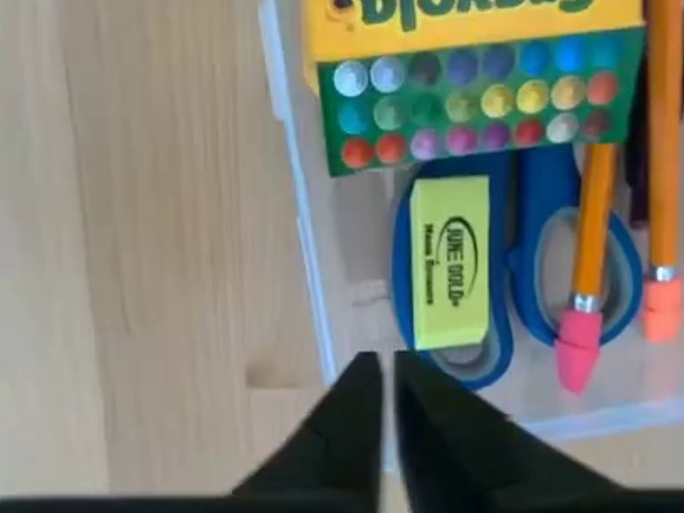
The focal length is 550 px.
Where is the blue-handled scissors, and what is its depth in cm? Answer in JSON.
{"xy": [535, 170], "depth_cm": 14.9}
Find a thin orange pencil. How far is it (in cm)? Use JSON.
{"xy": [580, 322], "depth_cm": 15.1}
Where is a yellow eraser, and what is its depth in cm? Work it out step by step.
Position in the image: (449, 200)
Endpoints: (449, 179), (449, 345)
Span in pixels = 345 − 179 = 166 px
Real span ≈ 4.7 cm
Distance = focal length × real span ÷ span in pixels = 550 × 4.7 ÷ 166 = 15.6 cm
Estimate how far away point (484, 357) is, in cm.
16.6
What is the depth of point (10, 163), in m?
0.153
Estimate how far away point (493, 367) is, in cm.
16.3
